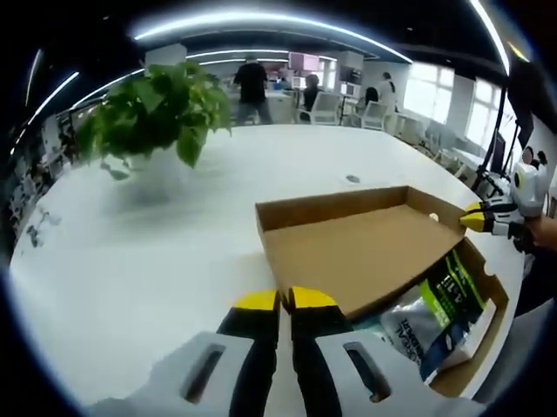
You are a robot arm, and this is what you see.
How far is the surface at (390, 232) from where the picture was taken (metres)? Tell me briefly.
The distance from the camera to the surface at (390, 232) is 0.218 metres.
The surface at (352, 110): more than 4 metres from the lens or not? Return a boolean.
False
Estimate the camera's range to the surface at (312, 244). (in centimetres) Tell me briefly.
In this image, the depth of the surface at (312, 244) is roughly 20.3 centimetres.
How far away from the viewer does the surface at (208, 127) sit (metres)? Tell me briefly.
In camera coordinates, the surface at (208, 127) has a depth of 0.363 metres.
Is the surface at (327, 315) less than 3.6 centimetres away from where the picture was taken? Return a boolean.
False
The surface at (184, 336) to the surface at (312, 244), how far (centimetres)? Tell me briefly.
The surface at (184, 336) and the surface at (312, 244) are 19.7 centimetres apart.
